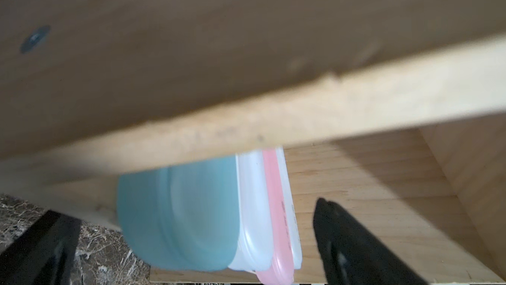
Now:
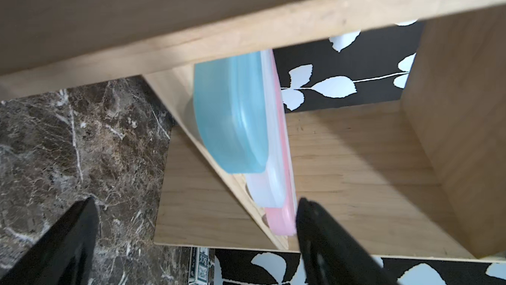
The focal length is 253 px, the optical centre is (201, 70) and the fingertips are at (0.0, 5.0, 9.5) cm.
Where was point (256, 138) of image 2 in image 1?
[204, 231]
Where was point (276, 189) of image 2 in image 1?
[256, 255]
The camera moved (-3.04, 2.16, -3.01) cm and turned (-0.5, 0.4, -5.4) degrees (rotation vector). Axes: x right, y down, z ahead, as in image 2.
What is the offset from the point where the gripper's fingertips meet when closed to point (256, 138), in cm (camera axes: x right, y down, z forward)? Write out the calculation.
Same point in image 1: (204, 231)
Lens distortion: small
With the camera's turn undone = (204, 231) rotated by (0.5, -0.4, 5.4) degrees = (187, 227)
Shift in y = 227 − 138 = 89 px
Pixels from centre = 227 − 70 = 157 px
Depth = (focal length × move down − pixels from centre × move ahead) / shift = (253 × 2.16 − 157 × (-3.01)) / 89 = (546.48 − (-472.57)) / 89 = 1019.05 / 89 = 11.4 cm
Right of the camera ≈ 2.5 cm
Down from the camera ≈ 2.9 cm
From the fingertips = (right, down, depth) − fingertips = (2.5, 2.9, 11.4) − (0.0, 5.0, 9.5) = (2.5, -2.1, 1.9) cm
Between the fingers? no
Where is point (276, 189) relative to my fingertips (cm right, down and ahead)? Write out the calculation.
Same point in image 1: (256, 255)
Lens distortion: small
With the camera's turn undone = (256, 255) rotated by (0.5, -0.4, 5.4) degrees = (236, 256)
Shift in y = 256 − 189 = 67 px
Pixels from centre = 256 − 70 = 186 px
Depth = (focal length × move down − pixels from centre × move ahead) / shift = (253 × 2.16 − 186 × (-3.01)) / 67 = (546.48 − (-559.86)) / 67 = 1106.34 / 67 = 16.5 cm
Right of the camera ≈ 4.9 cm
Down from the camera ≈ 7.3 cm
From the fingertips = (right, down, depth) − fingertips = (4.9, 7.3, 16.5) − (0.0, 5.0, 9.5) = (4.9, 2.3, 7.0) cm
Between the fingers? no
